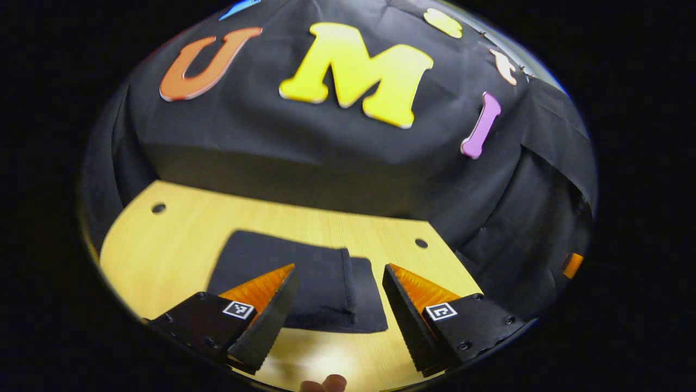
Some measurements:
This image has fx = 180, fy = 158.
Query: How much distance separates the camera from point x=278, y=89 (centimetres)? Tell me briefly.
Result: About 30 cm from the camera.
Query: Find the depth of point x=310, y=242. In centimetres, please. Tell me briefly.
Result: I'd say 42 cm.
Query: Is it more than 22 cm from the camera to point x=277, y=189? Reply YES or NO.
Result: YES
